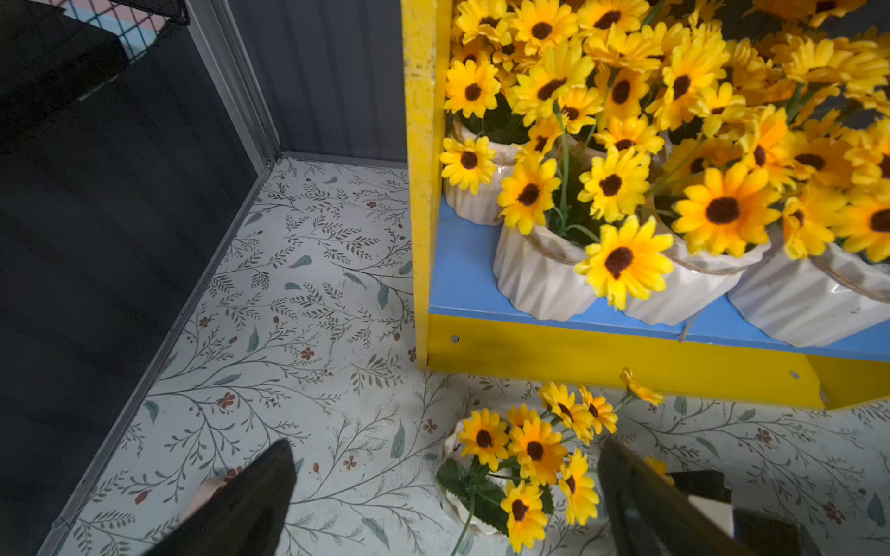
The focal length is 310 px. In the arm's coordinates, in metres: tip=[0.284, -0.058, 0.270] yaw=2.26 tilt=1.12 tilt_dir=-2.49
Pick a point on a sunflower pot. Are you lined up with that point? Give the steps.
Sunflower pot: at (814, 300)
Where the gripper would land if it went straight down: (423, 505)
Gap right in the image: about 0.272 m
Gap up in the image: about 0.106 m
Image right, in the arm's axes = (cos(yaw), sin(yaw)) = (cos(2.26), sin(2.26)) = (-0.636, 0.772)
Image up, in the arm's axes = (-sin(yaw), cos(yaw)) = (-0.772, -0.636)
Move = gap right * image right + gap up * image up = 0.272 * (-0.636, 0.772) + 0.106 * (-0.772, -0.636) = (-0.255, 0.143) m
New position = tip + move = (0.284, -0.058) + (-0.255, 0.143) = (0.029, 0.085) m
Length of the move = sqrt((-0.255)^2 + 0.143^2) = 0.292 m
Lined up (within 0.02 m)? 0.292 >= 0.02, so no
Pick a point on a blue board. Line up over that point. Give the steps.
Blue board: at (465, 294)
Where the gripper would land if it went straight down: (423, 505)
Gap right in the image: about 0.026 m
Gap up in the image: about 0.133 m
Image right, in the arm's axes = (cos(yaw), sin(yaw)) = (cos(2.26), sin(2.26)) = (-0.636, 0.772)
Image up, in the arm's axes = (-sin(yaw), cos(yaw)) = (-0.772, -0.636)
Move = gap right * image right + gap up * image up = 0.026 * (-0.636, 0.772) + 0.133 * (-0.772, -0.636) = (-0.119, -0.065) m
New position = tip + move = (0.284, -0.058) + (-0.119, -0.065) = (0.165, -0.123) m
Length of the move = sqrt((-0.119)^2 + (-0.065)^2) = 0.136 m
Lined up before moving (within 0.02 m)? 0.136 >= 0.02, so no
